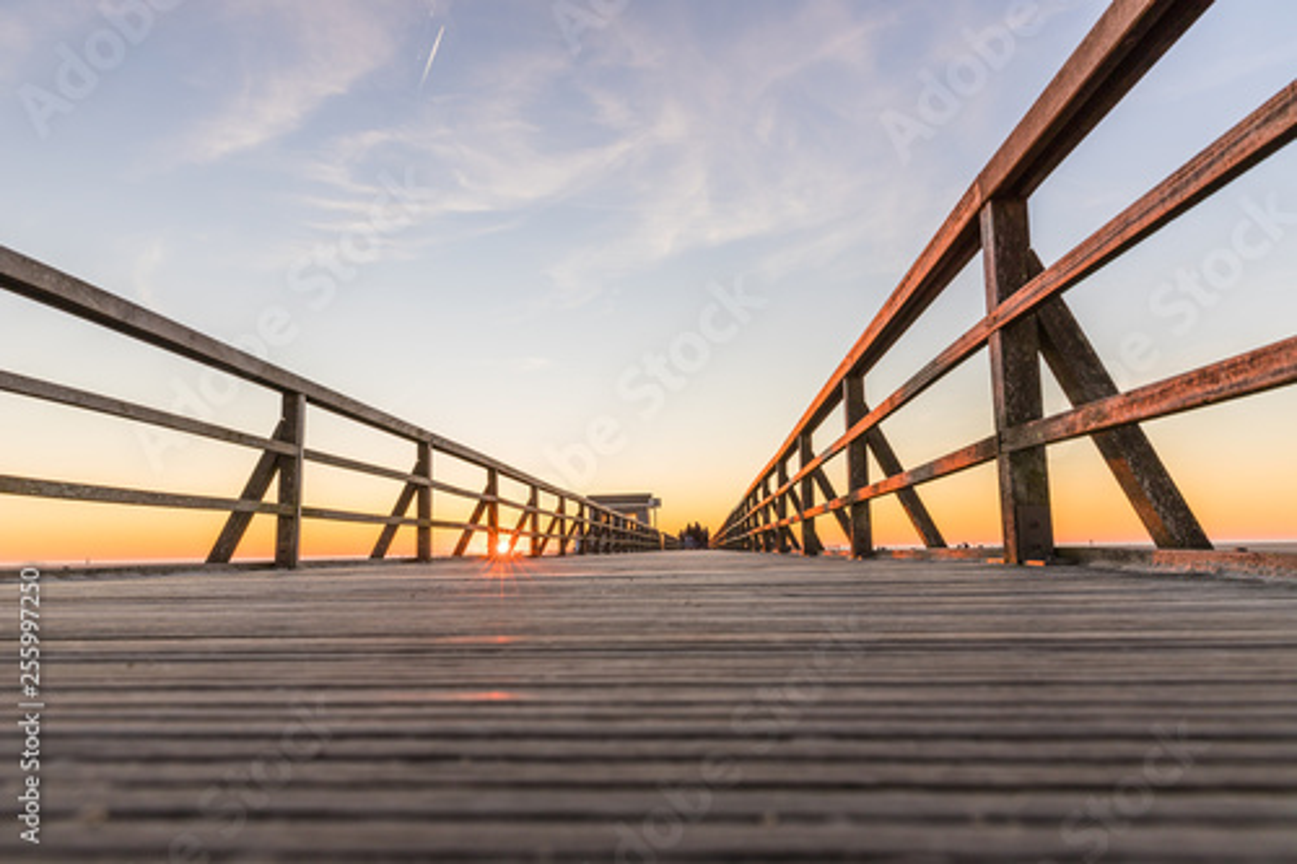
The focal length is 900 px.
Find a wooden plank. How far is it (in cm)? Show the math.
Position in the image: (1015, 385)
Edges: (1002, 201), (1028, 559)
Size in pixels = √((1028 - 1002)² + (559 - 201)²) = 359 px
True size ≈ 98.0 cm
Distance from the camera = focal length × true size / size in pixels = 900 × 98.0 / 359 = 245.7 cm
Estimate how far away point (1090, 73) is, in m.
2.099
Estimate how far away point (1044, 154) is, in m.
2.345
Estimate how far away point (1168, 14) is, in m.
1.925
